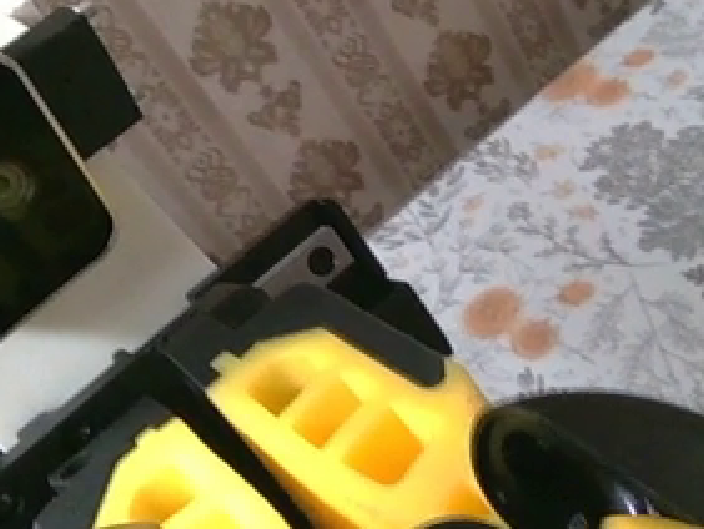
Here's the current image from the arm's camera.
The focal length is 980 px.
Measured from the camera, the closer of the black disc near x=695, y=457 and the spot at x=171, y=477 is the black disc near x=695, y=457.
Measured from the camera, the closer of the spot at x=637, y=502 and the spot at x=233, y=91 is the spot at x=637, y=502.
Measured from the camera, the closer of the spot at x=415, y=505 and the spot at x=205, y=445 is the spot at x=415, y=505.
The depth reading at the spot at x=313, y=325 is 6.1 inches.
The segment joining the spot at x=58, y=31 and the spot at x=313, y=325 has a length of 2.5 inches.
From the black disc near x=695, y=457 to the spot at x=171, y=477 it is 3.1 inches.
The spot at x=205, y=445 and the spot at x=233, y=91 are 23.4 inches apart.
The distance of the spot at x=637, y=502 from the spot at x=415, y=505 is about 1.6 inches.
